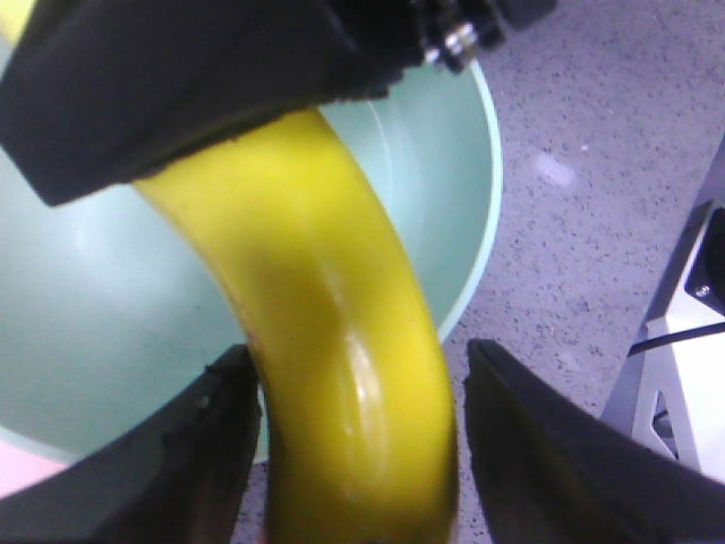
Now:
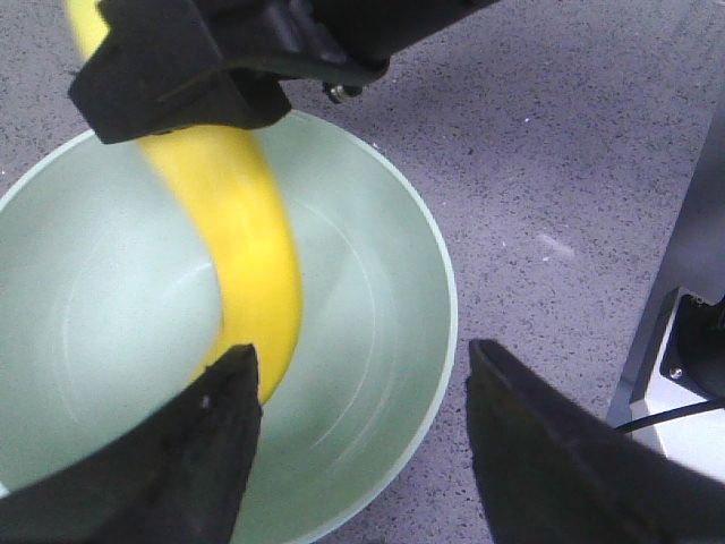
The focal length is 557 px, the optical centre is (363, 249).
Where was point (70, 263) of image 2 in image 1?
hidden
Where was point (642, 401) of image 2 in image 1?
[662, 319]
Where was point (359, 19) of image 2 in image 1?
moved
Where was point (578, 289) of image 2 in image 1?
[619, 185]
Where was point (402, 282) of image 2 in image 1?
[426, 151]
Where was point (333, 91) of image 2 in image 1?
moved
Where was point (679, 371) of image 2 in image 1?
[705, 288]
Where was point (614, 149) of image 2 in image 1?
[671, 27]
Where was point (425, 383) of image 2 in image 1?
[454, 265]
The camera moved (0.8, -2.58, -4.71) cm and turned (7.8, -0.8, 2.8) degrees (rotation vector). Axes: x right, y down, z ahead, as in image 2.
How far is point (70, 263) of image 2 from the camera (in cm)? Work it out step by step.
Same point in image 1: hidden, so can't triangulate
Estimated depth ≈ 25.9 cm
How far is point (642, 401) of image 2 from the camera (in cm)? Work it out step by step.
Same point in image 1: (662, 319)
Lens distortion: small
With the camera's turn undone = (662, 319) rotated by (-7.8, 0.8, -2.8) degrees = (685, 383)
Parallax in x = 685 - 642 = 43 px
Pixels from centre = 685 - 363 = 322 px
Depth = (focal length * move right - pixels from centre * move ahead) / parallax = (557 * 0.8 - 322 * (-4.71)) / 43 = (445.6 - (-1516.62)) / 43 = 1962.22 / 43 = 45.6 cm
